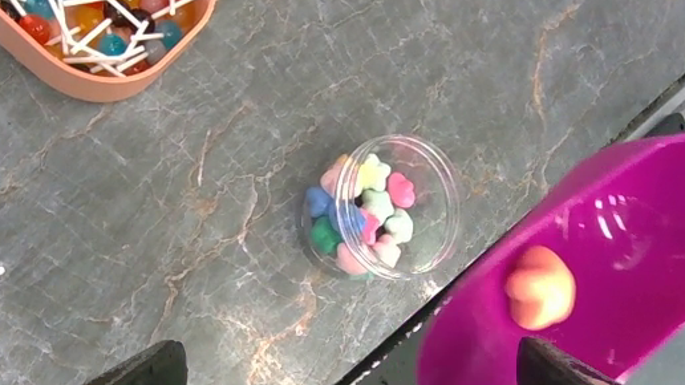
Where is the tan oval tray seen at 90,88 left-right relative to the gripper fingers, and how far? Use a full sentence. Centering the tool tip on the tan oval tray seen at 90,88 calls for a sideways translation of 4.8 inches left.
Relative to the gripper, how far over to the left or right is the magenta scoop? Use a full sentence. I need to move sideways to line up with the magenta scoop, and the move is 3.9 inches right.
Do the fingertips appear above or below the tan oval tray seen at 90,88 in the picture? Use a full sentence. The fingertips appear below the tan oval tray seen at 90,88 in the picture.
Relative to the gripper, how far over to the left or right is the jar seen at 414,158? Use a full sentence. The side-to-side move that centers the gripper on the jar seen at 414,158 is 1.8 inches right.
